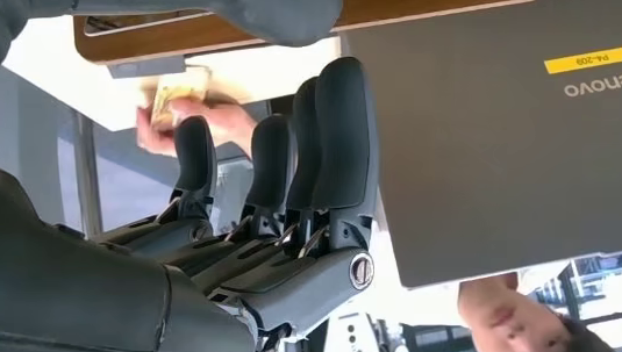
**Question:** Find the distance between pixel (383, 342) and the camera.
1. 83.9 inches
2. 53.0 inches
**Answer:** 1

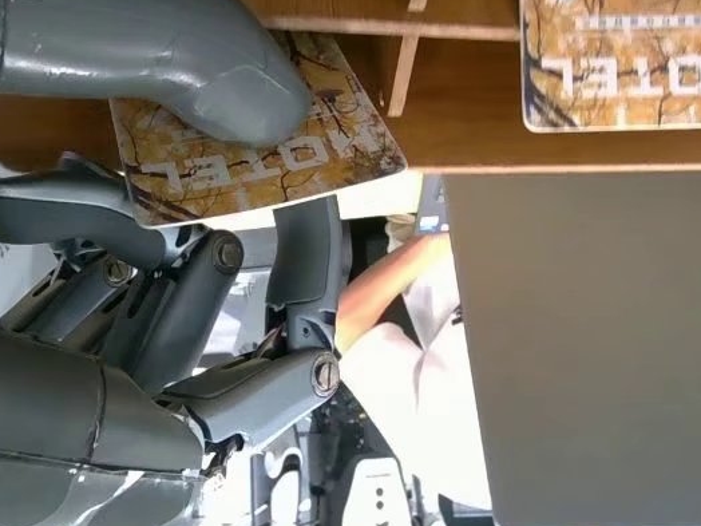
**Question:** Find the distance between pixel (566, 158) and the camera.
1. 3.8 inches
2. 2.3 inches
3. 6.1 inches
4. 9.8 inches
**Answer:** 3

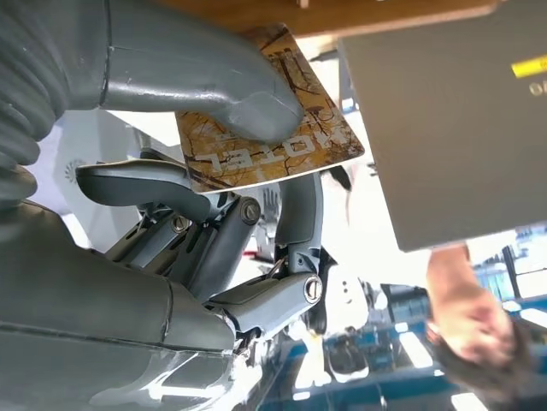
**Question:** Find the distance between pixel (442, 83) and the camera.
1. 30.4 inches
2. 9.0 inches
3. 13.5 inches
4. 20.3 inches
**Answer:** 3

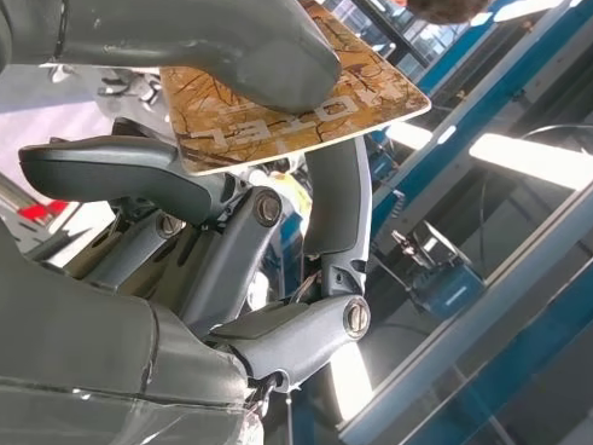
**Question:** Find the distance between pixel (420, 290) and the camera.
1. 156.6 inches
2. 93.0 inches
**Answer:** 2

